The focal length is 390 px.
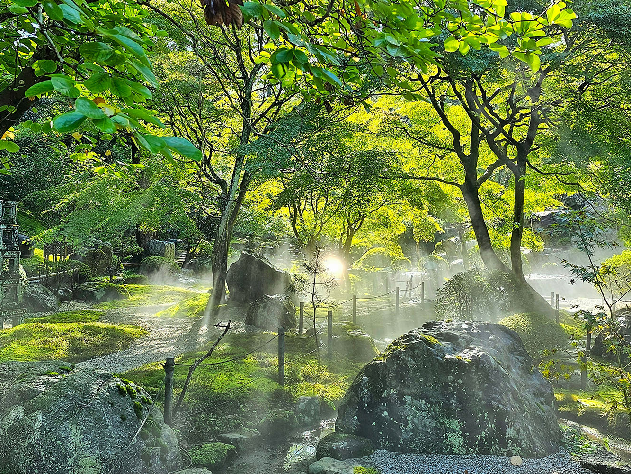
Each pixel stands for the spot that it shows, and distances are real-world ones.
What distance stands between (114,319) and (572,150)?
15.7m

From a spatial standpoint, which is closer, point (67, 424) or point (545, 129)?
point (67, 424)

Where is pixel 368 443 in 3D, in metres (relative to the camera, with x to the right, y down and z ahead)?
(0.74, 2.89, 5.51)

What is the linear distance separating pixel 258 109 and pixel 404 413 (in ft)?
37.5

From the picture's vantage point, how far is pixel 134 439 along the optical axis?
428cm

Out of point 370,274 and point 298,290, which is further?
point 370,274

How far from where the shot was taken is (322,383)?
25.4 feet

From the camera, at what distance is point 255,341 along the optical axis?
10.1 metres

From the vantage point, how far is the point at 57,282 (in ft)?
57.6

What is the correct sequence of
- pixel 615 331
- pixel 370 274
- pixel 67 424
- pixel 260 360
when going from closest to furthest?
1. pixel 67 424
2. pixel 615 331
3. pixel 260 360
4. pixel 370 274

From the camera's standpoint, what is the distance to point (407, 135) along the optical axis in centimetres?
1391

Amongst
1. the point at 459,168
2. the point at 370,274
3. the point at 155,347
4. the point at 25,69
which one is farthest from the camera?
the point at 370,274

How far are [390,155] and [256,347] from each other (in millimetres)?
6762

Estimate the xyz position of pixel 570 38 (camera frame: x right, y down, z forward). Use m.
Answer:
(6.16, -4.80, 9.41)

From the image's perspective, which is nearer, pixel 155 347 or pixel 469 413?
pixel 469 413

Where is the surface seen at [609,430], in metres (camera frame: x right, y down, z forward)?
(4.78, 3.13, 6.32)

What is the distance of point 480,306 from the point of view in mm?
11754

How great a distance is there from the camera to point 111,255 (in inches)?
839

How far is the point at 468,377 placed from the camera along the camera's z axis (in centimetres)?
566

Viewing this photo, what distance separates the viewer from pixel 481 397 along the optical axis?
18.2ft

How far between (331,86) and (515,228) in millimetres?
11313

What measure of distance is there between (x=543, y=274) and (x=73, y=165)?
104ft

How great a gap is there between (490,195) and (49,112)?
1724 centimetres
